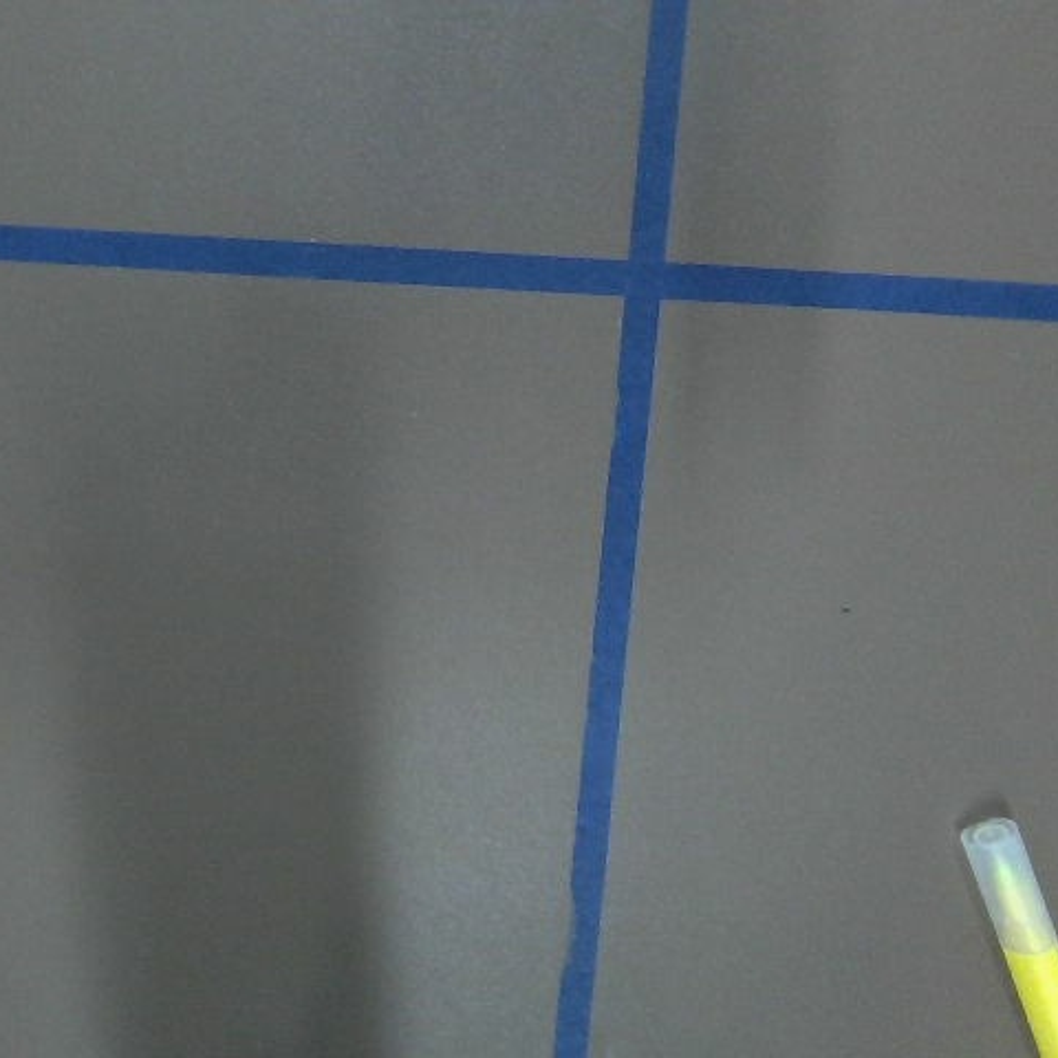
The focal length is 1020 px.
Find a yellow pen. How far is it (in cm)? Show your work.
Location: (995, 847)
Opposite edges: (1003, 952), (1055, 933)
Size in the image = √((1055 - 1003)² + (952 - 933)²) = 55 px
Actual size ≈ 1.6 cm
Distance = focal length × actual size / size in the image = 1020 × 1.6 / 55 = 29.7 cm
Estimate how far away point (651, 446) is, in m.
0.293
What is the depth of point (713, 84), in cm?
28.0
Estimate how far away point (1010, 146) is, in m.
0.280
